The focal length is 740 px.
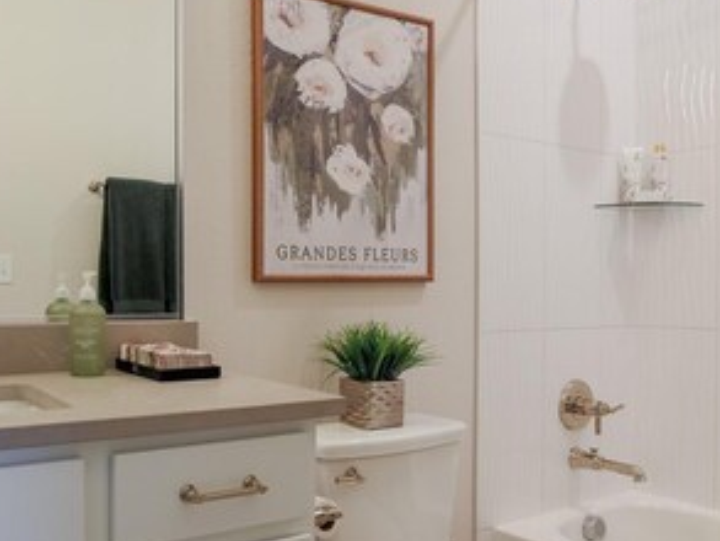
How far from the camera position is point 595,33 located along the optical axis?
250 cm

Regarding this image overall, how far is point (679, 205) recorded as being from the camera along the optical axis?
8.09ft

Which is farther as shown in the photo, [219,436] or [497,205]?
[497,205]

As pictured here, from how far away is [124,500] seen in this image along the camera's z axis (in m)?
0.93

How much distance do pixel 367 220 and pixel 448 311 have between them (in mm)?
380

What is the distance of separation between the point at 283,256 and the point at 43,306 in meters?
0.56

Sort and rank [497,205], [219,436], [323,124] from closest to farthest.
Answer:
[219,436] → [323,124] → [497,205]

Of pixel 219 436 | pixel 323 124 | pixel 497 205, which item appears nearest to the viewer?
pixel 219 436

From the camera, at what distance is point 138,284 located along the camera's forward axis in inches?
60.0

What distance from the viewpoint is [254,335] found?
1.69 meters

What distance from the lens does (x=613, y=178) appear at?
256cm

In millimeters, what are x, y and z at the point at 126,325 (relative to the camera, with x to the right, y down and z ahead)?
(-485, 115, 1463)

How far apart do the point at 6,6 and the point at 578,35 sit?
68.3 inches

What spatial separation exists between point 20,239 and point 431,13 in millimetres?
1250

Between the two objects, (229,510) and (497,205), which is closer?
(229,510)

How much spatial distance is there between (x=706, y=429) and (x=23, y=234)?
6.84 feet

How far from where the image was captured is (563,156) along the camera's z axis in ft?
7.84

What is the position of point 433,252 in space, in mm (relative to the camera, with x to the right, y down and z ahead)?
(184, -47, 2017)

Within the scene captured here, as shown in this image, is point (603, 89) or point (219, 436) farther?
point (603, 89)

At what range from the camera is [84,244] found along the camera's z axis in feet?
4.80

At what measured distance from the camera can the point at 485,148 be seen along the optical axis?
2.16 meters

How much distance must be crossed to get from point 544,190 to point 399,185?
58 centimetres

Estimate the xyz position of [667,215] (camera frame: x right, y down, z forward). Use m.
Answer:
(0.96, -0.17, 2.54)
